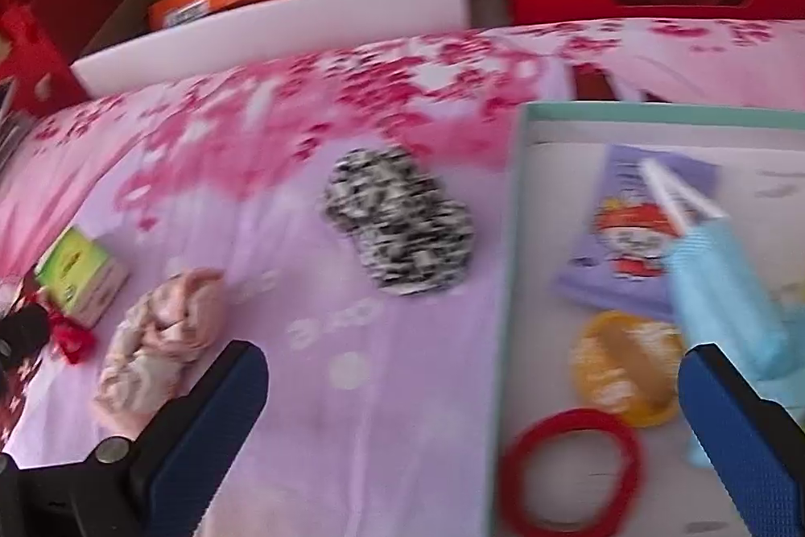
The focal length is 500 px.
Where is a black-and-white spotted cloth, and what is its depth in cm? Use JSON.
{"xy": [412, 233], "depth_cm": 23.0}
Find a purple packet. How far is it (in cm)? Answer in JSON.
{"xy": [613, 266], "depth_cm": 21.1}
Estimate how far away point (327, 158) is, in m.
0.297
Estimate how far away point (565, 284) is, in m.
0.212
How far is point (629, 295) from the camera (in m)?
0.201
